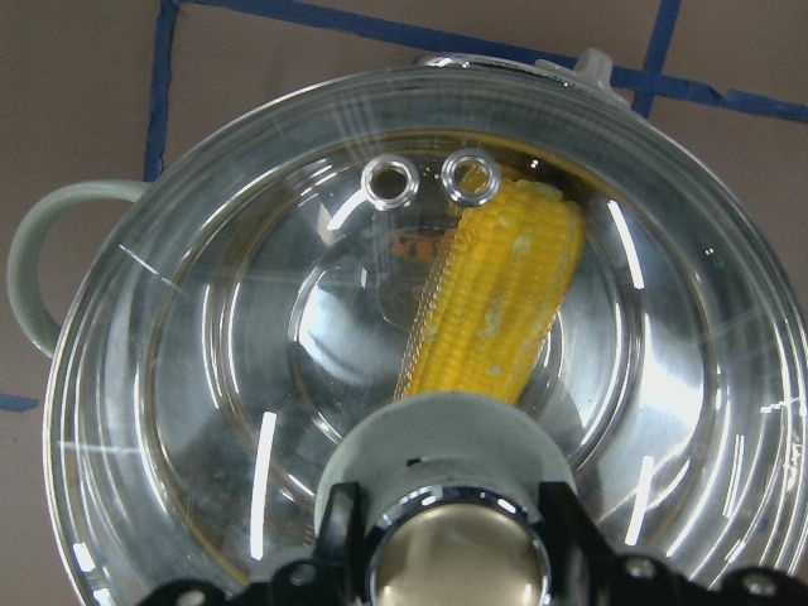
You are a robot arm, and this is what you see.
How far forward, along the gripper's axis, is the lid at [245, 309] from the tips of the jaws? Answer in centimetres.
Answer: 9.2 centimetres
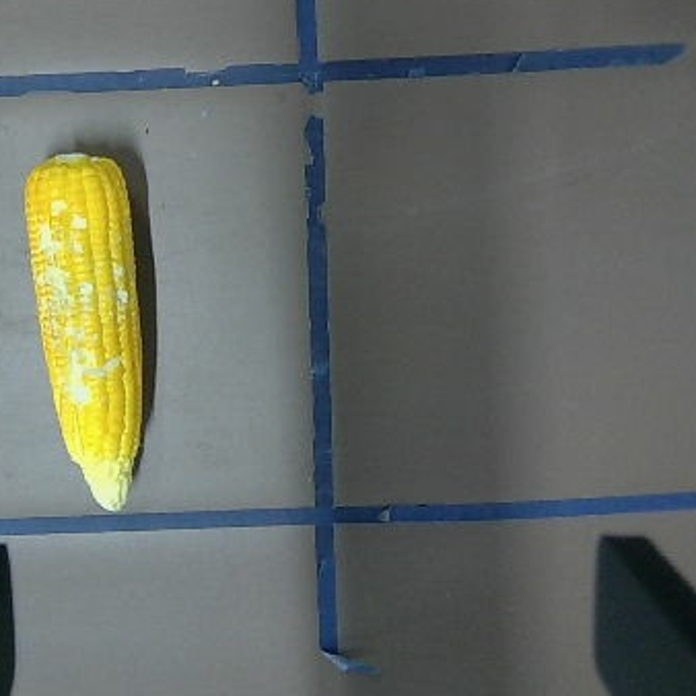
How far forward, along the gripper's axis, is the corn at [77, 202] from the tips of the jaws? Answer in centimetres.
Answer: 28.9 centimetres
